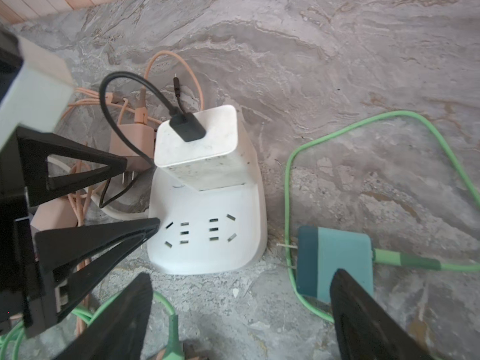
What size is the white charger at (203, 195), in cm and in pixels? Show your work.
Actual size: about 10.6 cm
Opposite edges: (197, 112), (209, 272)
Apparent size = sqrt((209 - 197)^2 + (272 - 112)^2) = 160 px
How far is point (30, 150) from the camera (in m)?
0.159
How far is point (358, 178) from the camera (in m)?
0.179
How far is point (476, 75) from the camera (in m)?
0.178
